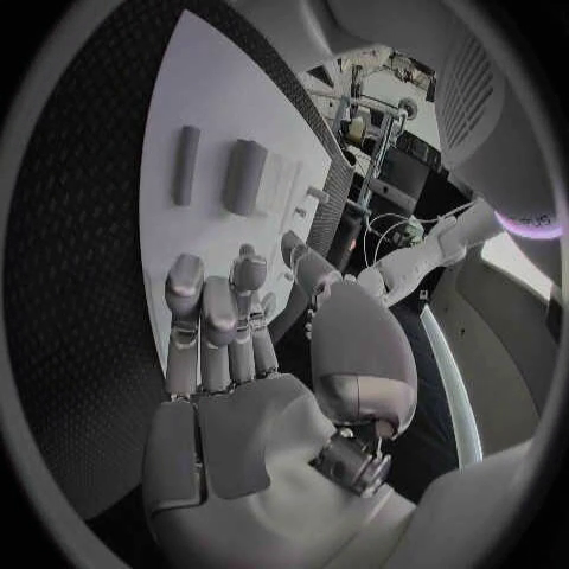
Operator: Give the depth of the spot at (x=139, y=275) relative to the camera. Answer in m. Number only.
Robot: 0.113
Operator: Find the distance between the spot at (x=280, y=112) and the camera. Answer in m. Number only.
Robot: 0.156
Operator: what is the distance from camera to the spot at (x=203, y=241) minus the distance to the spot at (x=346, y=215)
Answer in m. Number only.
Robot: -0.993
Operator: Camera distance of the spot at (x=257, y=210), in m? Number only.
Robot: 0.208
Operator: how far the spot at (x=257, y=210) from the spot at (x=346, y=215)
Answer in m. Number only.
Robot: 1.148
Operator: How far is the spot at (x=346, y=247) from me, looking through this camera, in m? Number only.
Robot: 1.301
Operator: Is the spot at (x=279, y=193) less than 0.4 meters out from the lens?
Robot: Yes.
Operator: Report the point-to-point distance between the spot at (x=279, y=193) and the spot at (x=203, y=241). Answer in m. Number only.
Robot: 0.130
